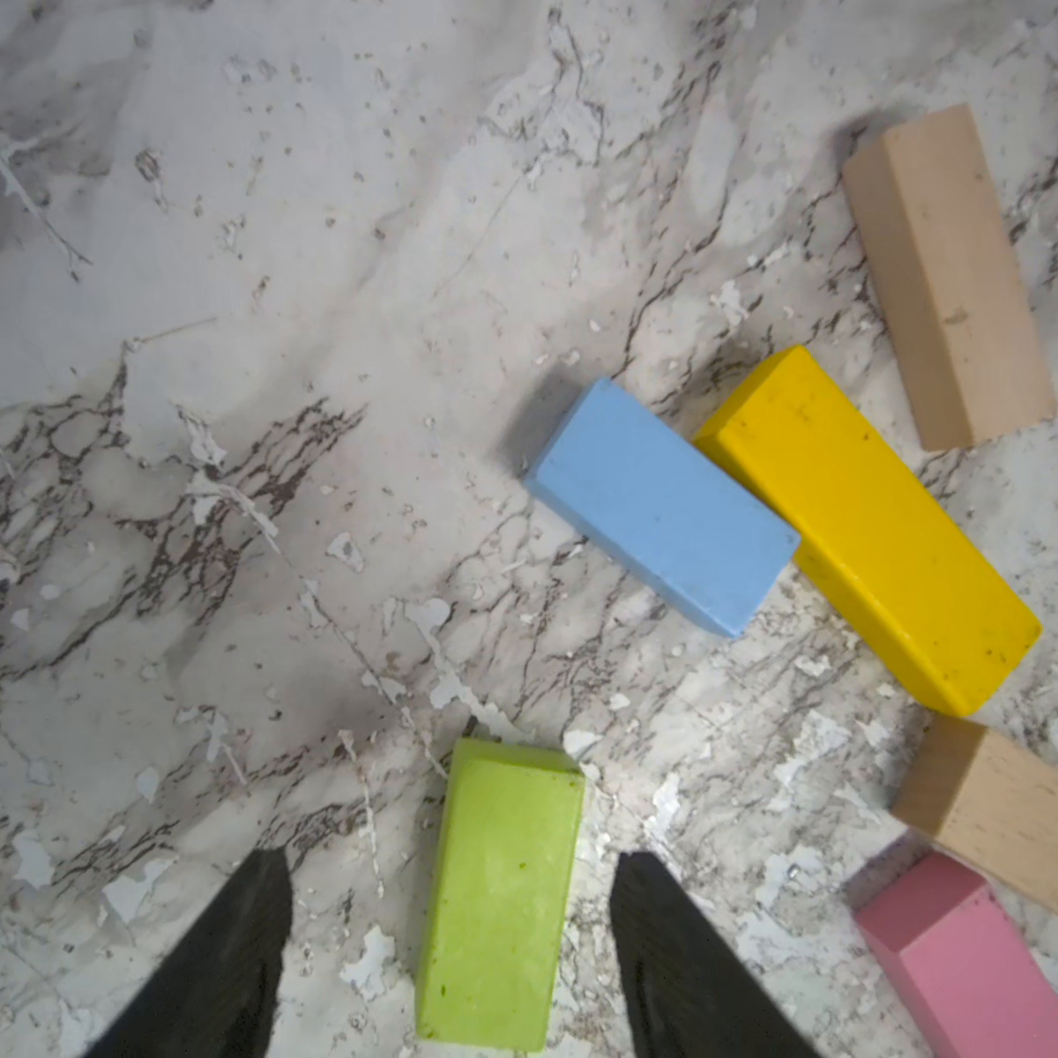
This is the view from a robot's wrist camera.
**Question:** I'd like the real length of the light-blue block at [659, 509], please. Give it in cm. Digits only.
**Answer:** 6.2

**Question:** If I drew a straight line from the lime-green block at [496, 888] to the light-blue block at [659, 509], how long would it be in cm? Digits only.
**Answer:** 8.9

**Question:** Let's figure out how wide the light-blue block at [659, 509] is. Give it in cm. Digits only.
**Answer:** 3.1

